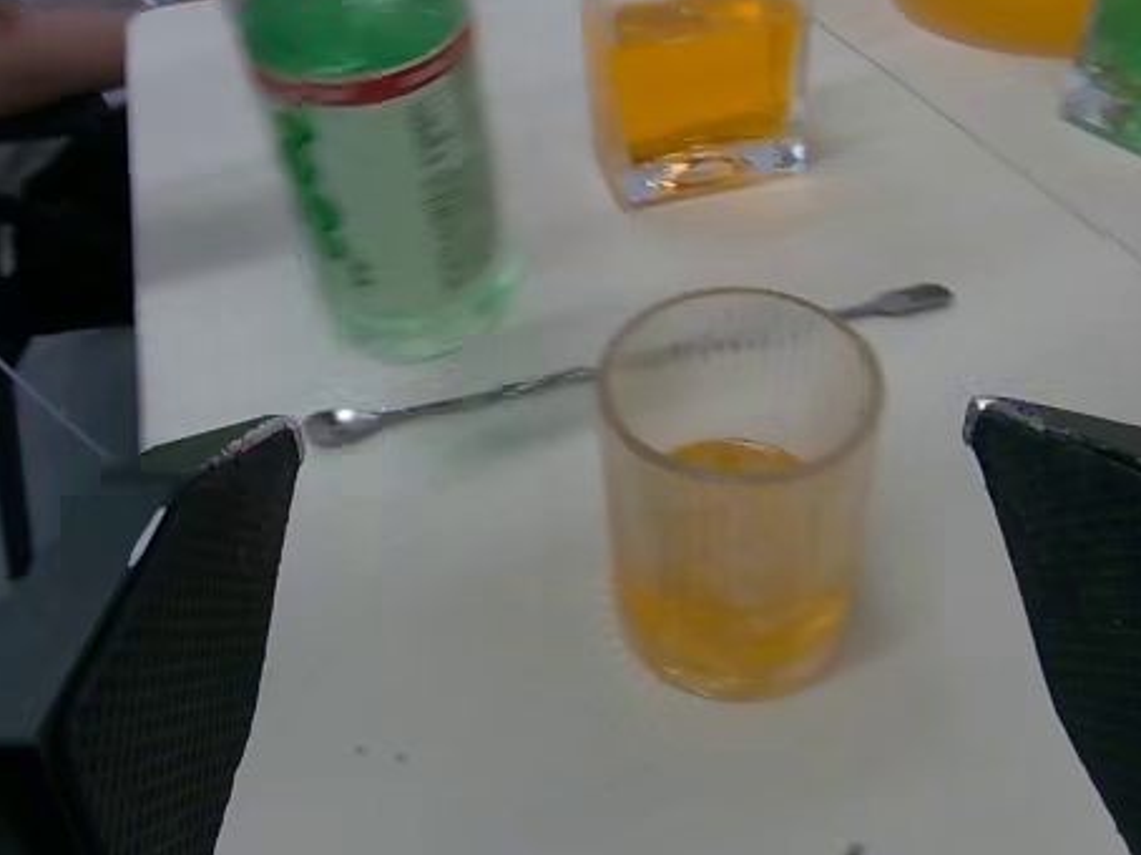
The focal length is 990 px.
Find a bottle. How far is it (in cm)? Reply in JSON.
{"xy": [350, 3], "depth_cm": 27.5}
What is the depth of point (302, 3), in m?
0.274
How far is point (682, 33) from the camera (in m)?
0.422
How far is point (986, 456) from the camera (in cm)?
10.1
